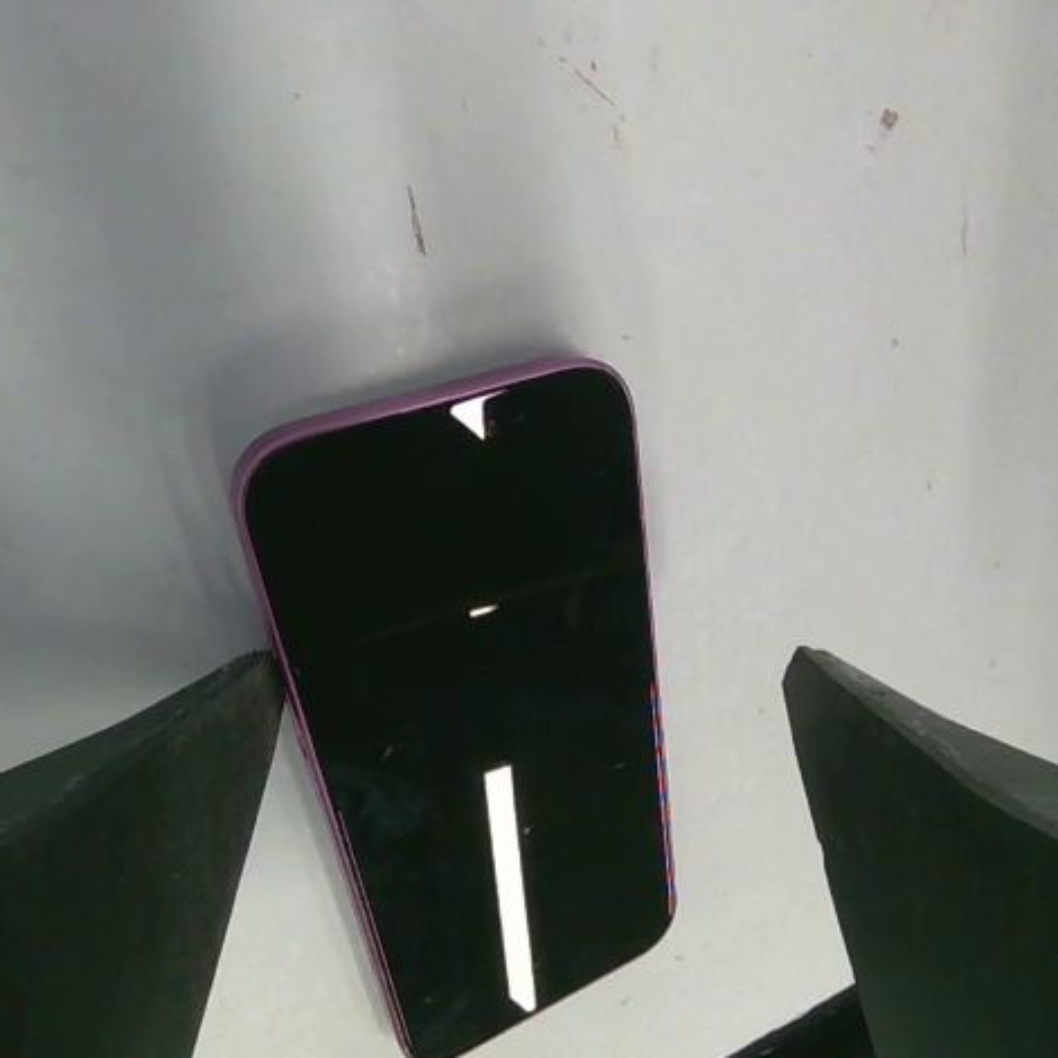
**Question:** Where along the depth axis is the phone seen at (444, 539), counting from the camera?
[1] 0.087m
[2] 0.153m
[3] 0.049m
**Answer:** 2

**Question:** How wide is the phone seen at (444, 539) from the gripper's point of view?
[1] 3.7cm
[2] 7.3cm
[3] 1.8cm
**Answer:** 2

